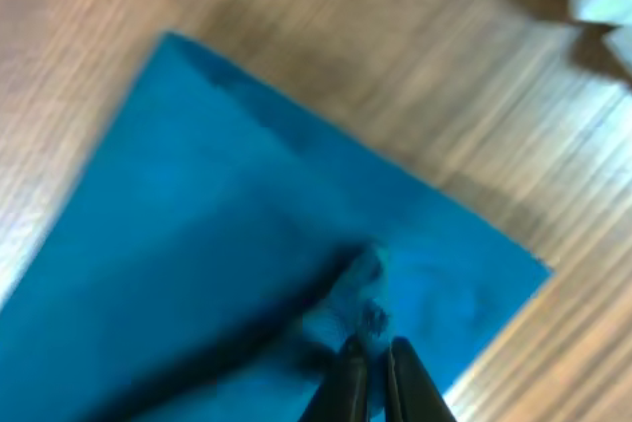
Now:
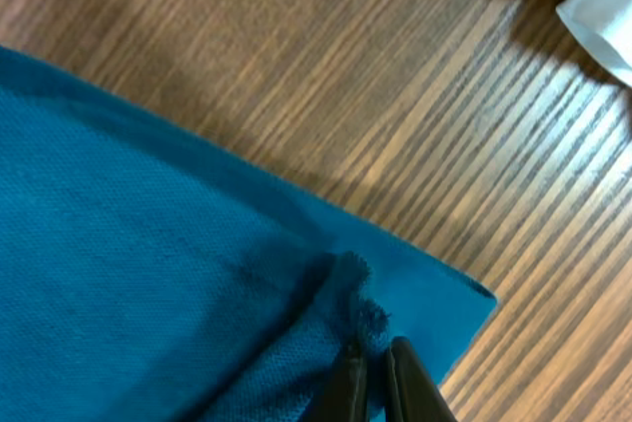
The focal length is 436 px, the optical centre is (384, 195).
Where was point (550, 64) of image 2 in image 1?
[605, 81]
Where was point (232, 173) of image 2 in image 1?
[344, 163]
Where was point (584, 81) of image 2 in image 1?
[630, 95]
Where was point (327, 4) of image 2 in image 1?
[422, 34]
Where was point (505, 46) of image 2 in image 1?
[567, 66]
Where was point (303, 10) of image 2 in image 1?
[403, 39]
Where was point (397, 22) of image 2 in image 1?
[475, 48]
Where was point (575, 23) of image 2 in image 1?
[619, 50]
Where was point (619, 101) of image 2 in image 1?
out of view
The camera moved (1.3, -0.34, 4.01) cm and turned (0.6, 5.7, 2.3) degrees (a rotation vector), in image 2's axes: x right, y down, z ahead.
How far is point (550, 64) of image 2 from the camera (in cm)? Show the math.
Same point in image 1: (605, 81)
Lens distortion: small
Corrected for the turn = (605, 81) rotated by (-0.6, -5.7, -2.3) degrees = (548, 83)
Shift in y = 83 - 64 = 19 px
Pixels from centre = 83 - 195 = -112 px
Depth = (focal length * move down - pixels from centre * move ahead) / shift = (436 * (-0.34) - (-112) * 4.01) / 19 = (-148.24 - (-449.12)) / 19 = 300.88 / 19 = 15.8 cm
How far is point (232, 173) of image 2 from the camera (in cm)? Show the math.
Same point in image 1: (344, 163)
Lens distortion: small
Corrected for the turn = (344, 163) rotated by (-0.6, -5.7, -2.3) degrees = (299, 170)
Shift in x = 299 - 232 = 67 px
Pixels from centre = 299 - 384 = -85 px
Depth = (focal length * move right - pixels from centre * move ahead) / shift = (436 * 1.3 - (-85) * 4.01) / 67 = (566.8 - (-340.85)) / 67 = 907.65 / 67 = 13.5 cm
